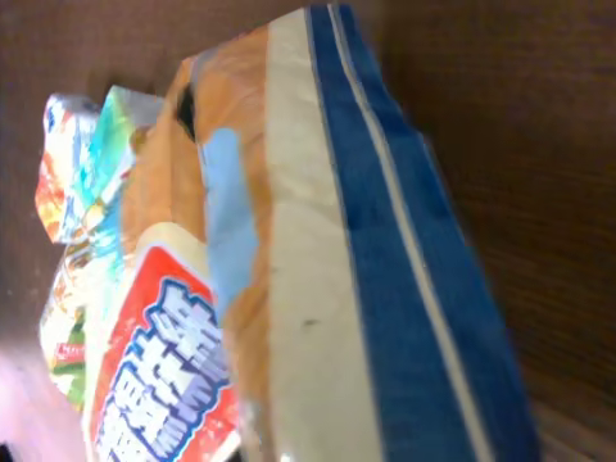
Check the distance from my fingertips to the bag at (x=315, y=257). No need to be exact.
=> about 0.04 m
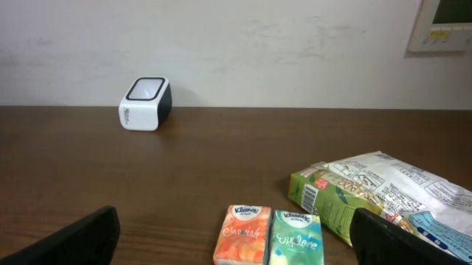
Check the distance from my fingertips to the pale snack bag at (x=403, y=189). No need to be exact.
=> about 0.27 m
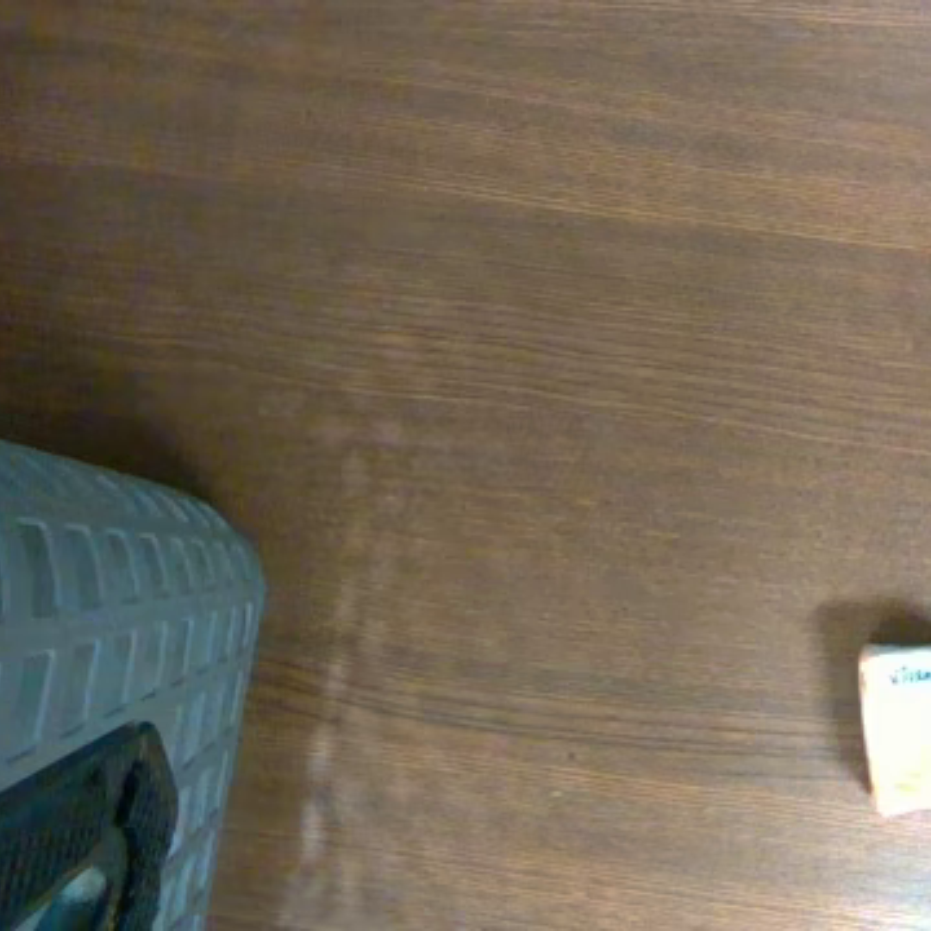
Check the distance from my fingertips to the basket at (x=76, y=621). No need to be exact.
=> about 0.21 m
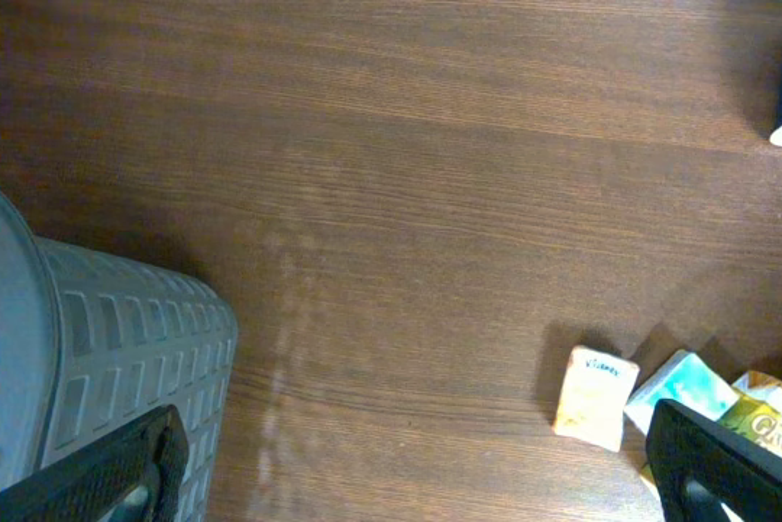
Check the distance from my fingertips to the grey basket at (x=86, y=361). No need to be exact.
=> about 0.18 m
